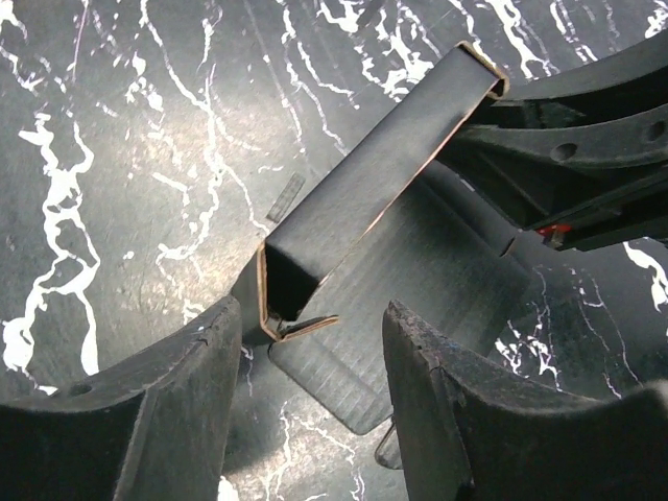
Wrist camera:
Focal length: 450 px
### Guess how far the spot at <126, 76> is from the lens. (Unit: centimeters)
About 22.7 cm.

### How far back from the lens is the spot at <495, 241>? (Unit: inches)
Estimated at 11.0 in.

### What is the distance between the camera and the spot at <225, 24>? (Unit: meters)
Approximately 0.255 m.

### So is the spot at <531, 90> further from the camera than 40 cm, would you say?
No.

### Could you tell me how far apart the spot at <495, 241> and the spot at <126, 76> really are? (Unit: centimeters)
Close to 22.8 cm.

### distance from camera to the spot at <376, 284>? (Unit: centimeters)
The camera is 24.5 cm from the spot at <376, 284>.

